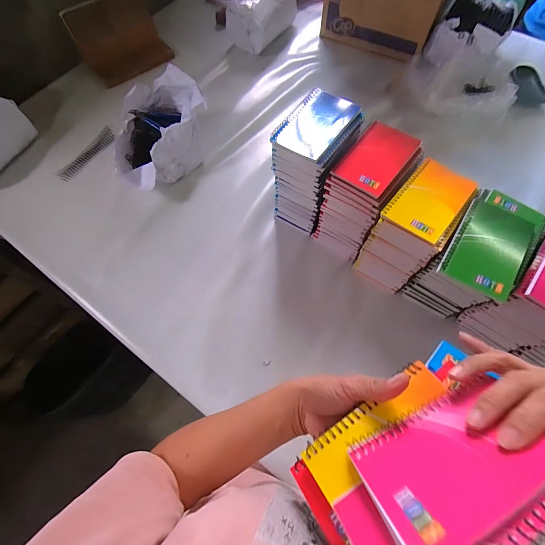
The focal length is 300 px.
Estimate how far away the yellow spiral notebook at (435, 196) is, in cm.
42.2
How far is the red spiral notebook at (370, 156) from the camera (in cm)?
45.0
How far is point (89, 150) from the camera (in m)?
0.682
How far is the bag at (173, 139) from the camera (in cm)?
64.7
